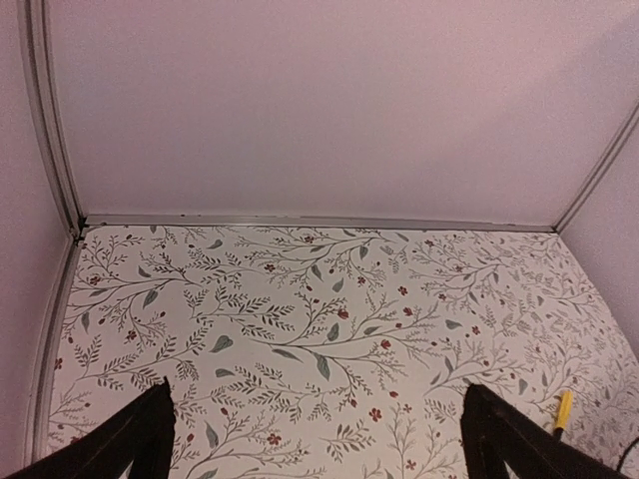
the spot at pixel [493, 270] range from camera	24.4 inches
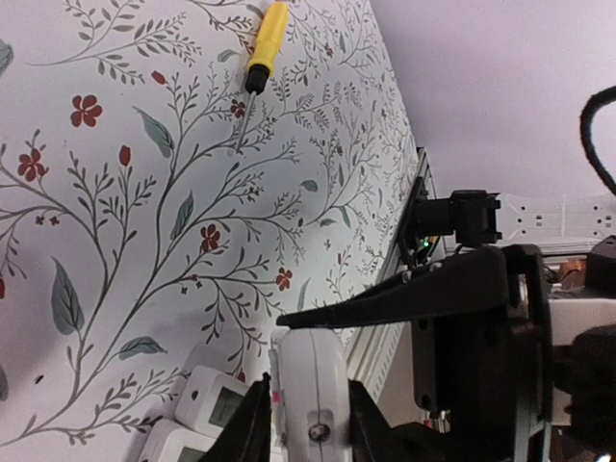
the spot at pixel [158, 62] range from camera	6.0 inches
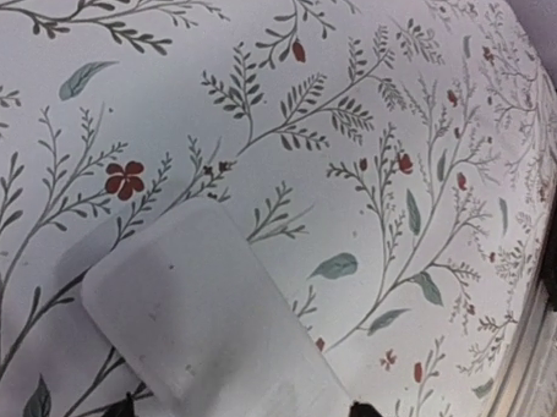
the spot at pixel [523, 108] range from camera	13.0 inches
